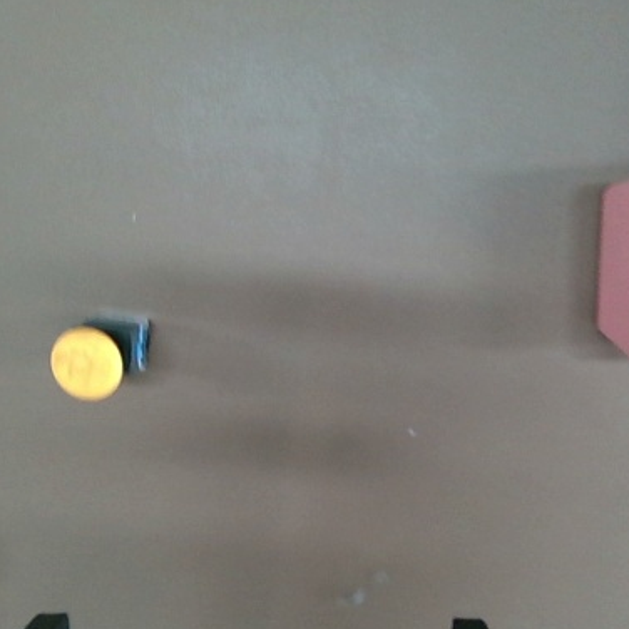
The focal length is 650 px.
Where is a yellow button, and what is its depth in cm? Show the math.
Pixel: (84, 358)
Edge pixels: (61, 337), (114, 390)
Apparent span = √((114 − 61)² + (390 − 337)²) = 75 px
Actual span ≈ 4.0 cm
Depth = focal length × actual span ÷ apparent span = 650 × 4.0 ÷ 75 = 34.7 cm
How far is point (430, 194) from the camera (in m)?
0.40
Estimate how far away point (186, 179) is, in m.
0.40
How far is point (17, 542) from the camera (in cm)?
47.4
